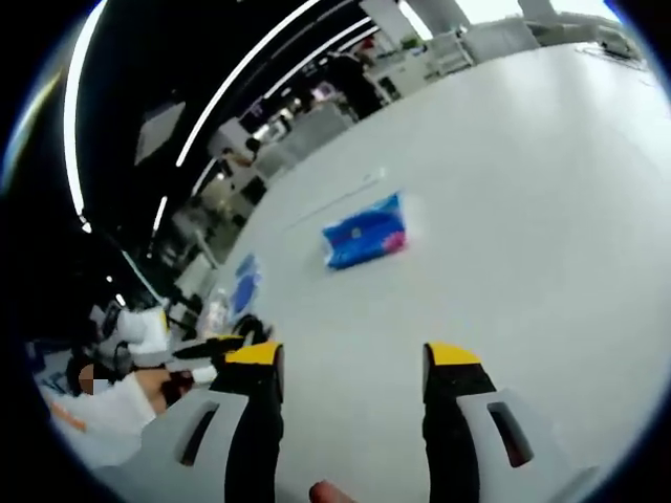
Check whether the distance from the camera to the point at (476,129) exceeds 700mm. (yes/no) -> no
The point at (319,312) and the point at (343,188): which of them is farther from the lens? -> the point at (343,188)
How far from the camera would you say the point at (199,327) is in millimetres? -> 598mm
